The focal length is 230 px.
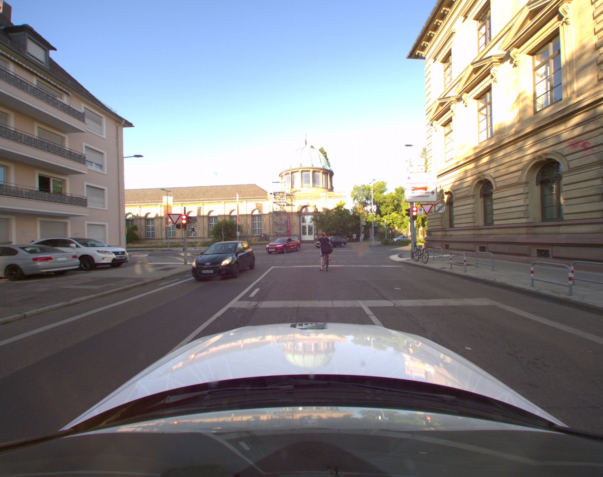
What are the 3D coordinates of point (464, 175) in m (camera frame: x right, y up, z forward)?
(9.66, 3.67, 13.76)

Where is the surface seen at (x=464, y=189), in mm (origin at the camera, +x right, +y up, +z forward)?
(9710, 2887, 13790)

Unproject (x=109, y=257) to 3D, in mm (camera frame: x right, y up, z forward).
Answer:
(-10118, -1018, 11640)

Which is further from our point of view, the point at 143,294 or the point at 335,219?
the point at 335,219

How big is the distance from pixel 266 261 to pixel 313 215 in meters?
33.8

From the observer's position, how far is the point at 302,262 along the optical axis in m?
13.5

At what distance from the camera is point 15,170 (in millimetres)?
11837

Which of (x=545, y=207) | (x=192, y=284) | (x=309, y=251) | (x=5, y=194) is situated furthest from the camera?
(x=309, y=251)

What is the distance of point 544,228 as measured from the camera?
31.2 feet

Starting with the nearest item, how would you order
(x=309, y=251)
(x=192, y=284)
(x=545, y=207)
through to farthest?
(x=192, y=284)
(x=545, y=207)
(x=309, y=251)

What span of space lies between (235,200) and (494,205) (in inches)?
1787

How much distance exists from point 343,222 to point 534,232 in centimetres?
3310

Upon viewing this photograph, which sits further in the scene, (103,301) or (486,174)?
(486,174)

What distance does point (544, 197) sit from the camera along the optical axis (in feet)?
32.4

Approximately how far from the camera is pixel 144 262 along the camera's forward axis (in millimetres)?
15254

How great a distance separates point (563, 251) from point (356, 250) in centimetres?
1586

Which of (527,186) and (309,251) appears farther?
(309,251)

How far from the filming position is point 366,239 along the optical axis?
52674 millimetres

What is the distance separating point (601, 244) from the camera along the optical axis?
7310mm

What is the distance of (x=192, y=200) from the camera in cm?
5011

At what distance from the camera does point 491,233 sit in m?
12.2

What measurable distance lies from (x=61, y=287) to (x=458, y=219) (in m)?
19.3

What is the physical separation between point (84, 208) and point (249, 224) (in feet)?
115
